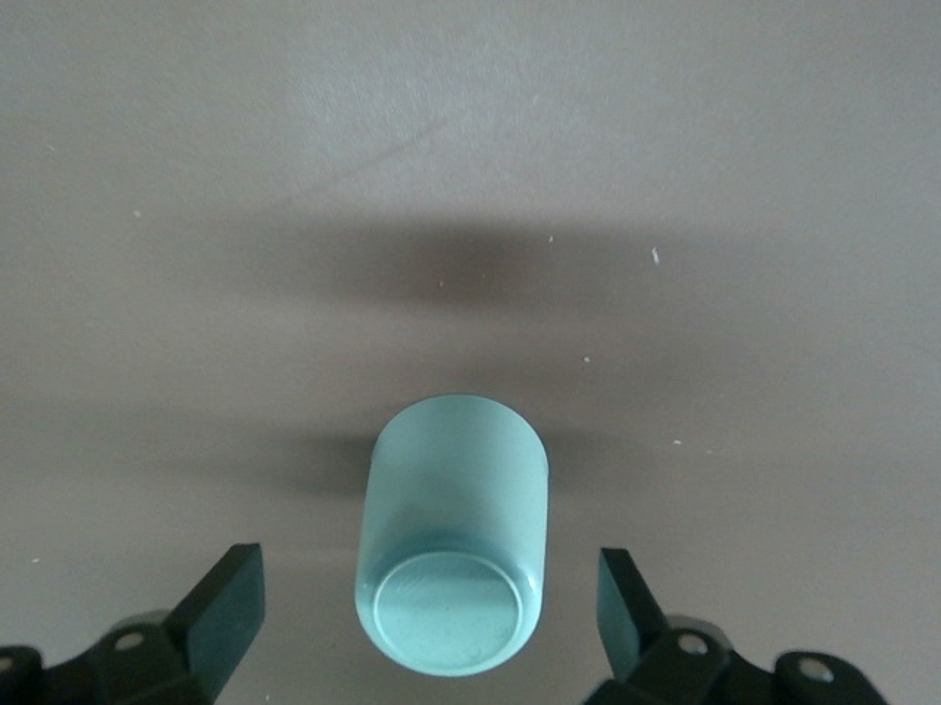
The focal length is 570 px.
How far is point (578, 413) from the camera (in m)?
0.23
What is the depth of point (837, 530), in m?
0.25
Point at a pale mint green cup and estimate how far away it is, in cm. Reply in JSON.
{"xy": [452, 542], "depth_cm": 15.3}
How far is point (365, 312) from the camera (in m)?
0.22
